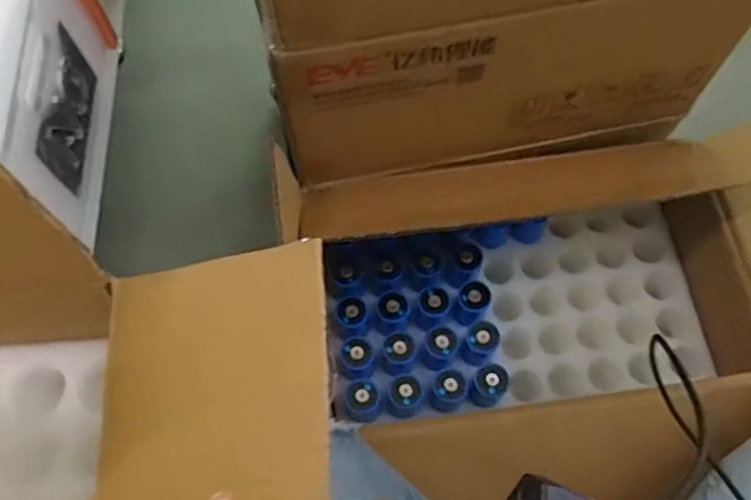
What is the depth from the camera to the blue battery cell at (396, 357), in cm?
74.5
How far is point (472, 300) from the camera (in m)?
0.76
